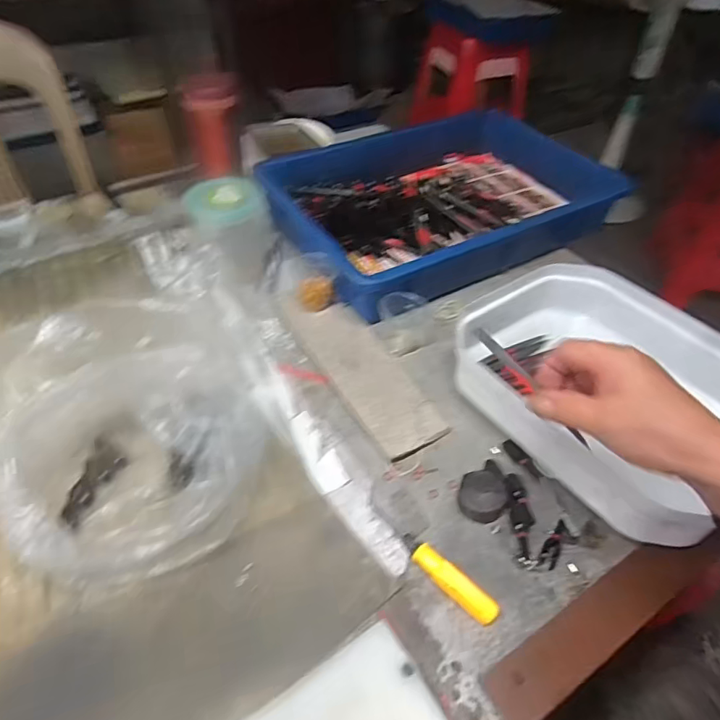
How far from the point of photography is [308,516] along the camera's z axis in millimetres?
419

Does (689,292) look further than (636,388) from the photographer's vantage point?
Yes

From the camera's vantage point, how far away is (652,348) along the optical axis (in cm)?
52.8

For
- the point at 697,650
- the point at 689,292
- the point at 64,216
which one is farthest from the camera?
the point at 689,292

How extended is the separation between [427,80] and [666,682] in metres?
2.140

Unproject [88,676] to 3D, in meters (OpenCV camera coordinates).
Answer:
(-0.177, 0.206, 0.338)

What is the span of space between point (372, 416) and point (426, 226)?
0.303m

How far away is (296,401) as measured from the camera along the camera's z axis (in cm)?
49.6

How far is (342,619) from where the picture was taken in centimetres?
36.7

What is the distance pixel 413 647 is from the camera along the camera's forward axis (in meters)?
0.355

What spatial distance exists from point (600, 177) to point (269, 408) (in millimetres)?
589

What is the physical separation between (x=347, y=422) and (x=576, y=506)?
208 mm

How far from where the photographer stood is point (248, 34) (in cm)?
233.1

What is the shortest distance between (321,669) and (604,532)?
9.52 inches

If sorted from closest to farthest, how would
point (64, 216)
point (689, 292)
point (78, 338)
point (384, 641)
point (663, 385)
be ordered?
point (663, 385) < point (384, 641) < point (78, 338) < point (64, 216) < point (689, 292)

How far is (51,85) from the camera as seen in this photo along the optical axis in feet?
3.101

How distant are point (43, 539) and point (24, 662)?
3.14 inches

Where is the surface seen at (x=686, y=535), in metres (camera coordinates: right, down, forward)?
(0.240, 0.129, 0.381)

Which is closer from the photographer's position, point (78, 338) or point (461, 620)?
point (461, 620)

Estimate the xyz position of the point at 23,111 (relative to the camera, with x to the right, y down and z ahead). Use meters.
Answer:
(-0.626, -0.462, 0.965)

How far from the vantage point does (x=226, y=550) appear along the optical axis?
393mm

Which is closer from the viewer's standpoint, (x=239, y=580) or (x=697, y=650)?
(x=239, y=580)

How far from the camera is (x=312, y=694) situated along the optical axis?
33.3 centimetres
